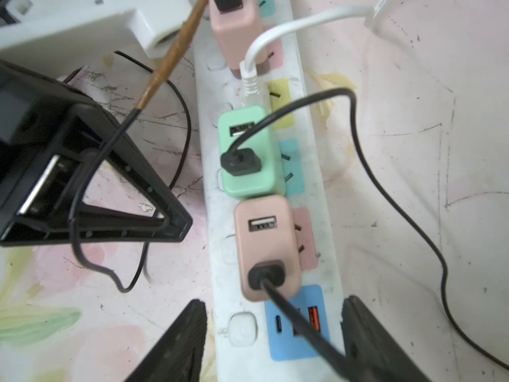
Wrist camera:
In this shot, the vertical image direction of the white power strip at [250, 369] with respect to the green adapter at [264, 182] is down.
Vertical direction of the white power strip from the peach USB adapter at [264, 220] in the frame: down
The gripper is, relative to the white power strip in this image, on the right.
